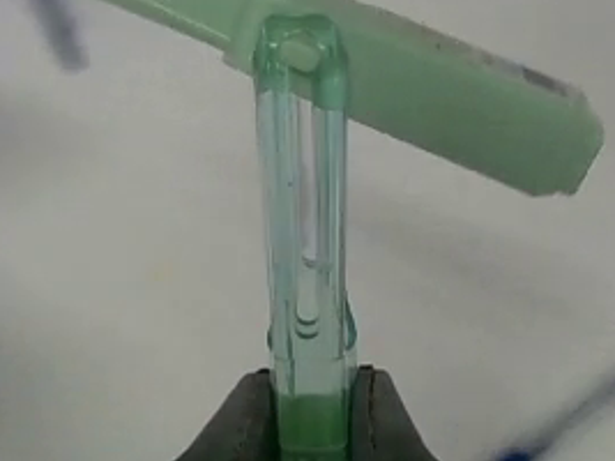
Prompt: Tell me which of the point at (606, 254) and the point at (362, 386) sits nearer to the lens.
(A) the point at (362, 386)
(B) the point at (606, 254)
Response: (A)

Prompt: The point at (411, 77) is how far from the camera?
(A) 4.0 cm
(B) 7.1 cm
(C) 12.4 cm
Response: (C)

Prompt: How far is the point at (362, 386) located from the point at (606, 254)?
(A) 68.1 cm
(B) 27.7 cm
(C) 43.4 cm
(D) 17.6 cm
Response: (D)

Prompt: depth from camera for the point at (551, 70)
(A) 28.7 cm
(B) 43.7 cm
Response: (A)

Prompt: Is it the point at (593, 326) or the point at (199, 360) that's closer to the camera?
(A) the point at (593, 326)
(B) the point at (199, 360)
Response: (A)

Prompt: Less than 30 cm from the camera: is that where the point at (40, 314) is?
(A) No
(B) Yes
Response: (A)

